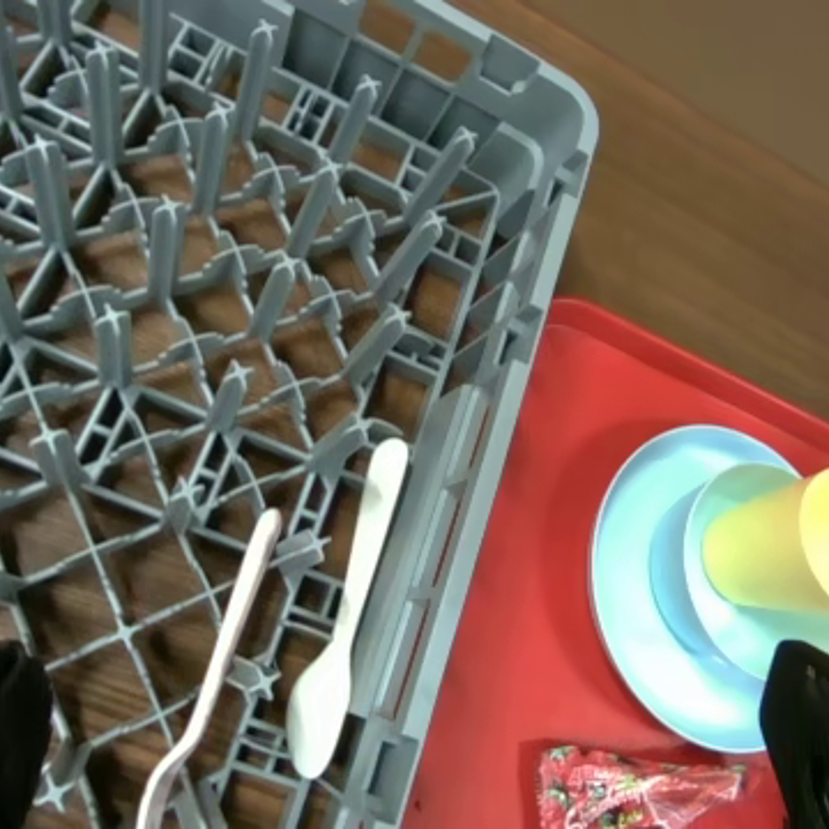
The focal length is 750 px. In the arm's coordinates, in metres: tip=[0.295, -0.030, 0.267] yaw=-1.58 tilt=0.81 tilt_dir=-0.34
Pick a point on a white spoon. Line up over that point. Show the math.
White spoon: at (321, 691)
Where the gripper would land: (210, 654)
Offset right in the picture ≈ 0.048 m
Offset up in the picture ≈ -0.016 m
Picture right, in the arm's axes = (cos(yaw), sin(yaw)) = (cos(-1.58), sin(-1.58)) = (-0.009, -1.000)
Picture up, in the arm's axes = (-sin(yaw), cos(yaw)) = (1.000, -0.009)
Move = offset right · picture right + offset up · picture up = 0.048 · (-0.009, -1.000) + (-0.016) · (1.000, -0.009) = (-0.016, -0.048) m
New position = tip + move = (0.295, -0.030) + (-0.016, -0.048) = (0.279, -0.078) m
Distance to move = √((-0.016)² + (-0.048)²) = 0.051 m
Lined up to begin with (within 0.02 m)? 0.051 ≥ 0.02, so no
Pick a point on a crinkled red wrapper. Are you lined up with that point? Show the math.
Crinkled red wrapper: at (602, 791)
Where the gripper would land: (210, 654)
Offset right in the picture ≈ 0.204 m
Offset up in the picture ≈ -0.067 m
Picture right, in the arm's axes = (cos(yaw), sin(yaw)) = (cos(-1.58), sin(-1.58)) = (-0.009, -1.000)
Picture up, in the arm's axes = (-sin(yaw), cos(yaw)) = (1.000, -0.009)
Move = offset right · picture right + offset up · picture up = 0.204 · (-0.009, -1.000) + (-0.067) · (1.000, -0.009) = (-0.069, -0.203) m
New position = tip + move = (0.295, -0.030) + (-0.069, -0.203) = (0.226, -0.233) m
Distance to move = √((-0.069)² + (-0.203)²) = 0.214 m
Lined up (within 0.02 m)? 0.214 ≥ 0.02, so no
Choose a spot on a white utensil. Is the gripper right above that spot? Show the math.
White utensil: at (270, 526)
Where the gripper would land: (210, 654)
Offset right in the picture ≈ 0.019 m
Offset up in the picture ≈ 0.055 m
Picture right, in the arm's axes = (cos(yaw), sin(yaw)) = (cos(-1.58), sin(-1.58)) = (-0.009, -1.000)
Picture up, in the arm's axes = (-sin(yaw), cos(yaw)) = (1.000, -0.009)
Move = offset right · picture right + offset up · picture up = 0.019 · (-0.009, -1.000) + 0.055 · (1.000, -0.009) = (0.055, -0.019) m
New position = tip + move = (0.295, -0.030) + (0.055, -0.019) = (0.350, -0.049) m
Distance to move = √(0.055² + (-0.019)²) = 0.058 m
Lined up (within 0.02 m)? 0.058 ≥ 0.02, so no
